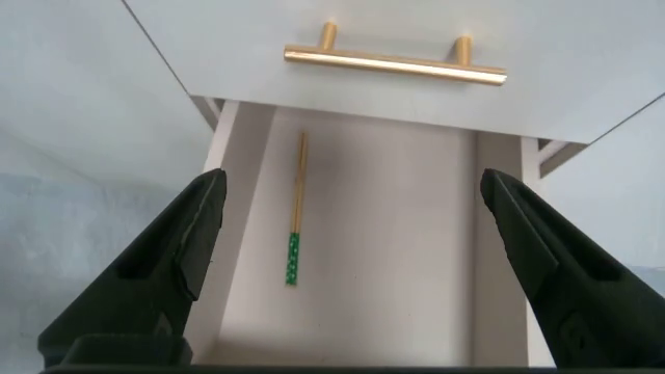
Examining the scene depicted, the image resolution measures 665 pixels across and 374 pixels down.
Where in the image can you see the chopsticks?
(294, 212)

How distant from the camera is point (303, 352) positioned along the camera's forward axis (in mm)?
411

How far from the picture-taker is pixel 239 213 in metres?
0.416

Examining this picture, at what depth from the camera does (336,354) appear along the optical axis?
0.408 metres

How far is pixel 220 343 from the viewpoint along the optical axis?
1.388 feet
